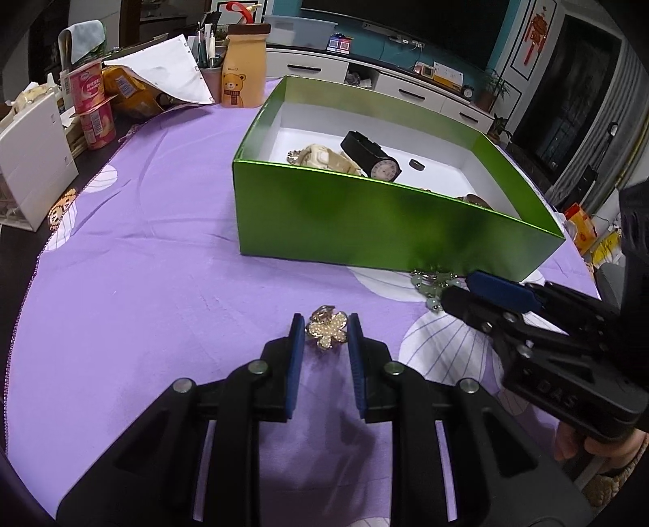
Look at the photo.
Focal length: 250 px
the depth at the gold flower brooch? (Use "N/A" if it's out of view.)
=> About 4.6 inches.
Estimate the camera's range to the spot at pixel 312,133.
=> About 11.1 inches.
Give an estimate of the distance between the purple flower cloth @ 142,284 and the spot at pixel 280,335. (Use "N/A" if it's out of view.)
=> About 3.8 inches.
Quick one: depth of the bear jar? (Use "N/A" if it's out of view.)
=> About 10.3 inches.
